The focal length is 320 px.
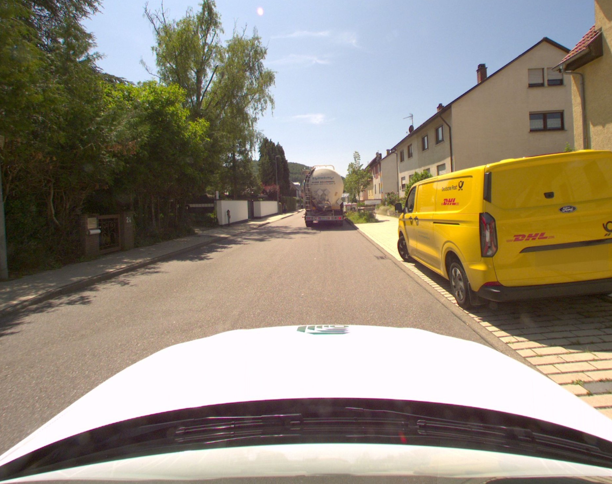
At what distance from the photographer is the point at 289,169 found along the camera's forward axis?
205 ft

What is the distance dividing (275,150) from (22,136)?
172ft

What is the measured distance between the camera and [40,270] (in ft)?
25.5

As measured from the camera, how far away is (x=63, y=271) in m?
7.62

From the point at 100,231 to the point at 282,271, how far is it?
6.02 meters

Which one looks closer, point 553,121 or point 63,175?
point 63,175

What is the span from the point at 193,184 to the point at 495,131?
1847 cm

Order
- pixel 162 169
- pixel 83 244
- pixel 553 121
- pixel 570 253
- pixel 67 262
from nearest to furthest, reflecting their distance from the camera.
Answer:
pixel 570 253 < pixel 67 262 < pixel 83 244 < pixel 162 169 < pixel 553 121

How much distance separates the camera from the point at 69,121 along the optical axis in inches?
303

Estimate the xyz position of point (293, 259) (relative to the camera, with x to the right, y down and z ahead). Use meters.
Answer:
(-0.32, 0.44, 9.00)

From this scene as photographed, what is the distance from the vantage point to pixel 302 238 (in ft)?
46.5

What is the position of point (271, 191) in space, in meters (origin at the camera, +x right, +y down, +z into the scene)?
(-4.76, -7.23, 45.02)

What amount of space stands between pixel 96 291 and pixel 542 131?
24.3m

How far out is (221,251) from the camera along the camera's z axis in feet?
36.0

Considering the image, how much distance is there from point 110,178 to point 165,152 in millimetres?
2495

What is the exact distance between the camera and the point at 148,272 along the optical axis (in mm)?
7900

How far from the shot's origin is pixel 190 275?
24.3 ft

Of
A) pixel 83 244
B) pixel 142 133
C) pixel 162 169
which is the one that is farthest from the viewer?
pixel 162 169

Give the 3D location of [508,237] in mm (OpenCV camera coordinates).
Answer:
(2353, -61, 3609)

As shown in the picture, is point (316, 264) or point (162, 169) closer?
point (316, 264)

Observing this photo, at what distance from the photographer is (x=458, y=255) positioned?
444 centimetres

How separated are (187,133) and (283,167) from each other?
47362mm

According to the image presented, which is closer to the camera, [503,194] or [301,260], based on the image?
[503,194]
